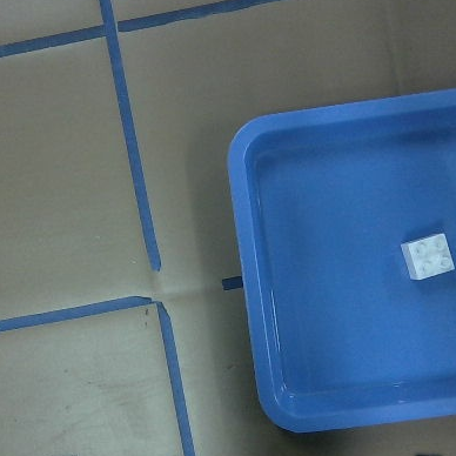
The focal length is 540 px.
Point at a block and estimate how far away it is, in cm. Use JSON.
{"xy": [427, 255], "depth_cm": 45.7}
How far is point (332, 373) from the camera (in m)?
0.48
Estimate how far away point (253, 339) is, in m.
0.45
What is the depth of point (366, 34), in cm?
47.3
